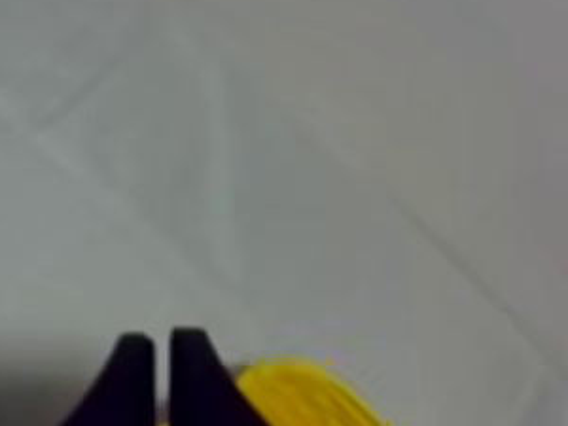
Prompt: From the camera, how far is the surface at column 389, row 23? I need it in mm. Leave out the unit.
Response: 536

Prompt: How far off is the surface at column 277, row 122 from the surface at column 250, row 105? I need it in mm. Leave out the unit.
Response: 25

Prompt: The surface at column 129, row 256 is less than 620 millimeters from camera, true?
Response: Yes

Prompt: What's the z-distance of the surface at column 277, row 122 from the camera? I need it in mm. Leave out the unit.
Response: 586

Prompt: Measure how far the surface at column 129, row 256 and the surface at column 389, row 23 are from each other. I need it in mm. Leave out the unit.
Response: 255

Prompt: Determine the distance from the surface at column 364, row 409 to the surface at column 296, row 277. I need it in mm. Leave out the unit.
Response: 154

